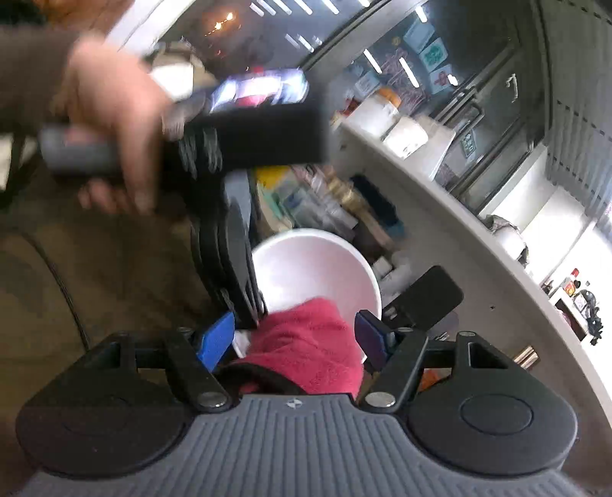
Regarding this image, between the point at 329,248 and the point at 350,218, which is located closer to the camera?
the point at 329,248

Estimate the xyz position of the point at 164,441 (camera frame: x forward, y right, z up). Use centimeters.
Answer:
(4.0, -2.4, -3.5)

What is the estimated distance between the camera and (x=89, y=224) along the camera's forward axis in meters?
0.183

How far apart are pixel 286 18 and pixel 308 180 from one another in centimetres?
81.3

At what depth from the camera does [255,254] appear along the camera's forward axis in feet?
0.708

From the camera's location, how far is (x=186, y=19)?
27.03 inches

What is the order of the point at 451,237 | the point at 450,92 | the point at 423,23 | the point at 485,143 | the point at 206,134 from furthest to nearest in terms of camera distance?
1. the point at 485,143
2. the point at 450,92
3. the point at 423,23
4. the point at 451,237
5. the point at 206,134

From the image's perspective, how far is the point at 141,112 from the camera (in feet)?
0.348

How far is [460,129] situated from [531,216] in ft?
5.489

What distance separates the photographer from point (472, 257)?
0.455 meters

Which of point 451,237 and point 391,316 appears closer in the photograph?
point 391,316

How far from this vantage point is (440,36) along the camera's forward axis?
1055 millimetres

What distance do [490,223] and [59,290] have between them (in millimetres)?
3008

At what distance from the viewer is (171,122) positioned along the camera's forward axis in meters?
0.106

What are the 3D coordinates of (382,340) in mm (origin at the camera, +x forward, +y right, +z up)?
(94, 31, -32)

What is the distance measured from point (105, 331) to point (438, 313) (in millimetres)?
376

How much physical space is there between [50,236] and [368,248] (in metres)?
0.501

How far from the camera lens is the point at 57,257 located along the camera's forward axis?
5.53 inches

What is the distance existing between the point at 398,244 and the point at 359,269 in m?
0.363

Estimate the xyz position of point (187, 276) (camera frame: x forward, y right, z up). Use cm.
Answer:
(24.0, -9.5, -2.2)

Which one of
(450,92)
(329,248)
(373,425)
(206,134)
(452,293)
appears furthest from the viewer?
(450,92)

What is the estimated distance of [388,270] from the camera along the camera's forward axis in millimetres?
500

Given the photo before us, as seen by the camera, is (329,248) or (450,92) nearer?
(329,248)
